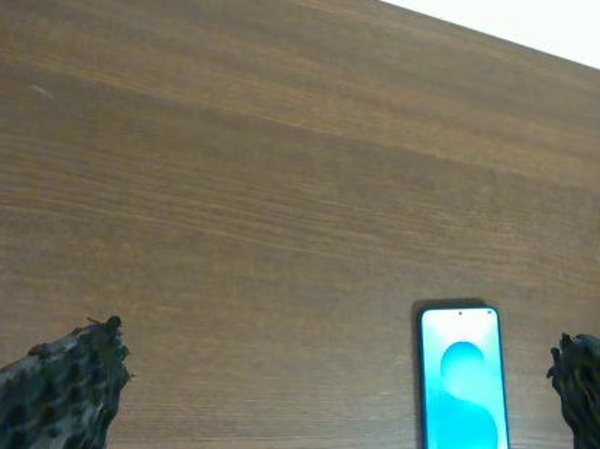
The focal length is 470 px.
**How far must the arm move sideways so the gripper is aligned with the phone? Tell me briefly.**
It's 9.4 cm right.

**What is the up/down distance the TCP must travel in the tool frame to align with the phone? Tell me briefly.**
It's 24.3 cm down.

